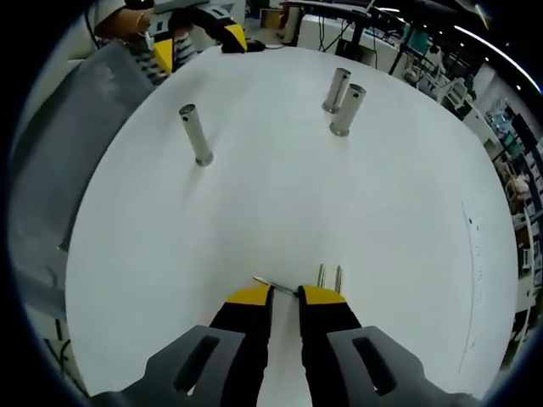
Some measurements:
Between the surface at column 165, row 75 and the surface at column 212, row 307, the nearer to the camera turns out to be the surface at column 212, row 307.
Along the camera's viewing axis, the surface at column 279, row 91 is 228 millimetres out.
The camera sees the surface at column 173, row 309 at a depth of 106 millimetres.
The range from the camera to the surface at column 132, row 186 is 144 millimetres.
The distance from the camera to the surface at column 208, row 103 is 205 millimetres.
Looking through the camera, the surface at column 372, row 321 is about 114 millimetres away.
